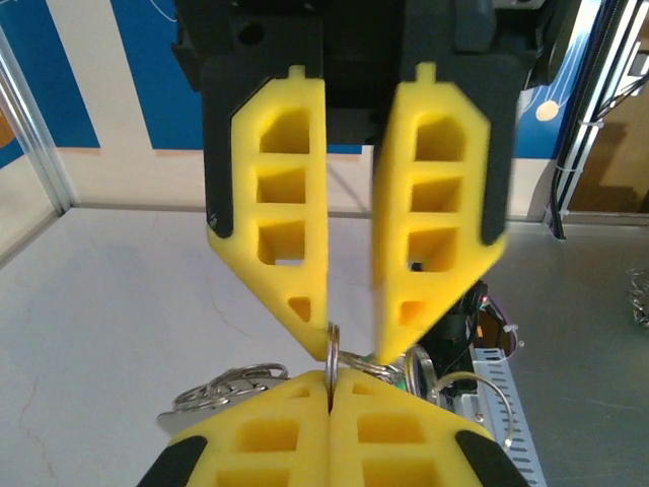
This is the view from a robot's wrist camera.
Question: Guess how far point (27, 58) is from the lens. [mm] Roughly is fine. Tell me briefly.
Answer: Around 716 mm.

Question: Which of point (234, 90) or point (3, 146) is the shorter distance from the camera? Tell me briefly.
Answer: Point (234, 90), by the look of it.

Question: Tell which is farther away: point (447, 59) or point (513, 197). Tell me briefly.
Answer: Point (513, 197) is further.

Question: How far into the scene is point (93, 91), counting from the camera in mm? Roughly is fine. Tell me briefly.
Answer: That's 739 mm.

